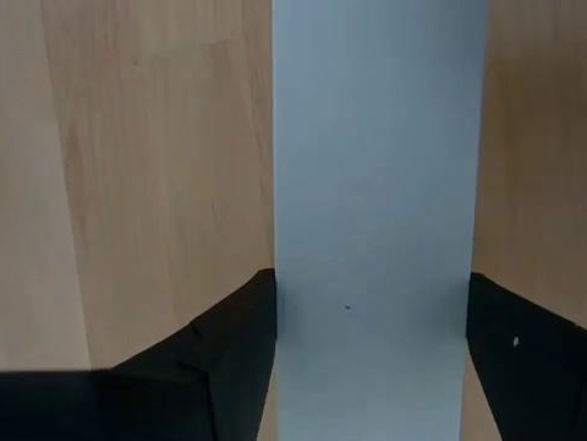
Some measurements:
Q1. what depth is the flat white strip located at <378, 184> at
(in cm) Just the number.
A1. 9.9

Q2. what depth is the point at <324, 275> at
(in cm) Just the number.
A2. 10.2

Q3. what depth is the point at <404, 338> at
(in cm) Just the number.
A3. 10.0

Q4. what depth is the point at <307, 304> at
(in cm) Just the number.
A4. 10.2

